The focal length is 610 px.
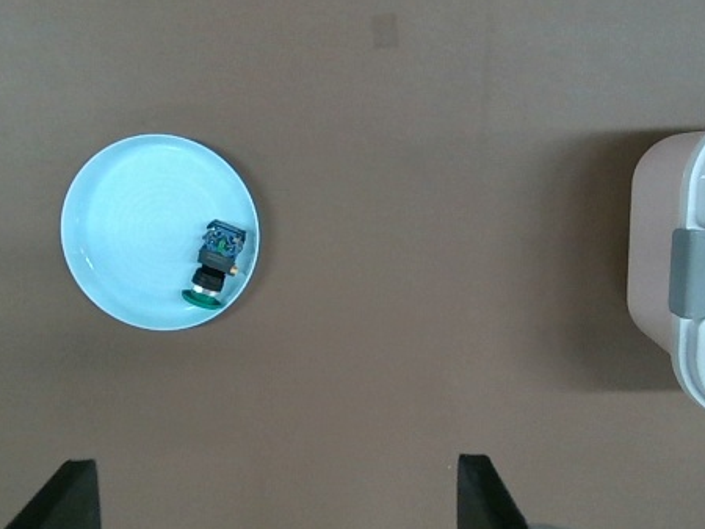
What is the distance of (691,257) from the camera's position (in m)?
0.44

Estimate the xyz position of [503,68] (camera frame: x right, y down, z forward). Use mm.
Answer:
(136, -178, 550)

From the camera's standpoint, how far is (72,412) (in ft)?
1.96

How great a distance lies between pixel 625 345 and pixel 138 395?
1.581 feet

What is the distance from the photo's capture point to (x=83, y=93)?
1.761ft

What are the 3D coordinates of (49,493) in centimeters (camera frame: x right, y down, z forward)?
(-6.5, 5.0, 12.9)

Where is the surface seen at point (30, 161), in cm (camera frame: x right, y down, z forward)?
(-30.2, -9.6, 54.7)

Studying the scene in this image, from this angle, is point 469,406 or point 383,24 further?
point 469,406

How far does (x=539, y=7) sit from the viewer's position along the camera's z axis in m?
0.54

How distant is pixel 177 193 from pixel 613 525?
554 mm

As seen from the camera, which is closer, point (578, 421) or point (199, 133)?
point (199, 133)

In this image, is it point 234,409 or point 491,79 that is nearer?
point 491,79

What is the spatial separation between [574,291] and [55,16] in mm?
546

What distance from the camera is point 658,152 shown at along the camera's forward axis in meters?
0.52

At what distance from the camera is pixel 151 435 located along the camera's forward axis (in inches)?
23.90

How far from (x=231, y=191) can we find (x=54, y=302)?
0.678 feet

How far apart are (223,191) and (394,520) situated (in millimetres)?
377

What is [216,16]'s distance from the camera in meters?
0.53

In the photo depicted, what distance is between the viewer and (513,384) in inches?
24.10

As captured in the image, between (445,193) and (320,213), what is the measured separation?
0.389 feet

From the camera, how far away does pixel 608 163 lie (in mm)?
572
